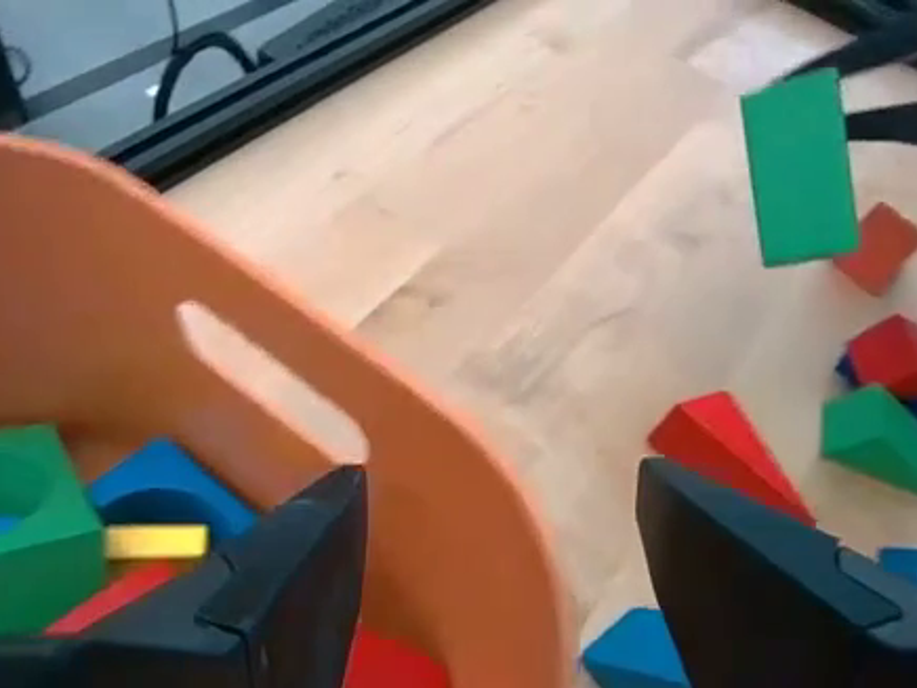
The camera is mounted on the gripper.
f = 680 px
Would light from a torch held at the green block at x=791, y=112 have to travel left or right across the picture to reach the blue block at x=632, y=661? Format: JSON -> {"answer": "left"}
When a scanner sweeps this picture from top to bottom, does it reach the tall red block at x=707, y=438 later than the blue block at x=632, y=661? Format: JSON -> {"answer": "no"}
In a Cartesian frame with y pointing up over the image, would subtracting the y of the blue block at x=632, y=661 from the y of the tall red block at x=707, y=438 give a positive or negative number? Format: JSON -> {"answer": "positive"}
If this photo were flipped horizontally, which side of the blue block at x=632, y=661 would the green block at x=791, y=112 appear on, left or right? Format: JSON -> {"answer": "left"}
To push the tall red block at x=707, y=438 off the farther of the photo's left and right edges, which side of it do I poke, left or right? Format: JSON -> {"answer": "right"}
